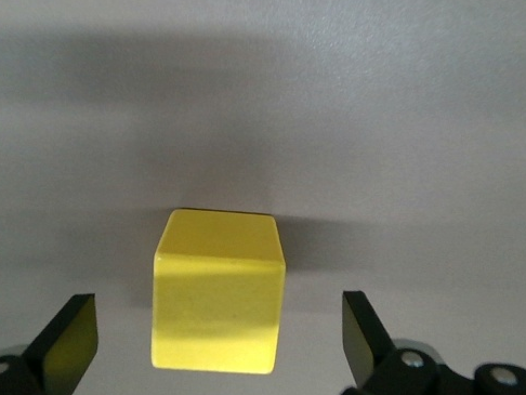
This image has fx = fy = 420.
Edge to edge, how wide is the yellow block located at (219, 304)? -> It's about 4.9 centimeters across.
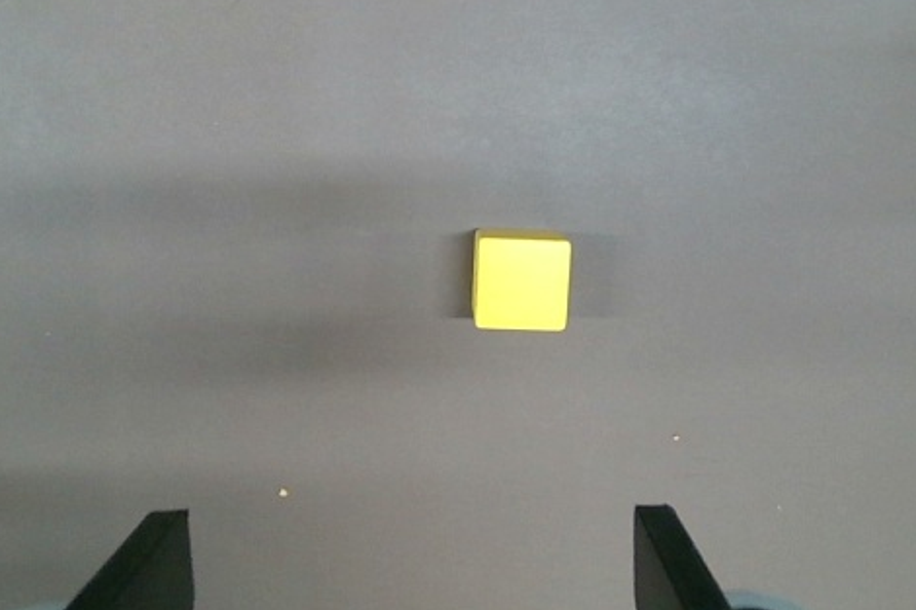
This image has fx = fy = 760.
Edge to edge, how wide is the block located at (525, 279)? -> It's about 5.2 centimeters across.
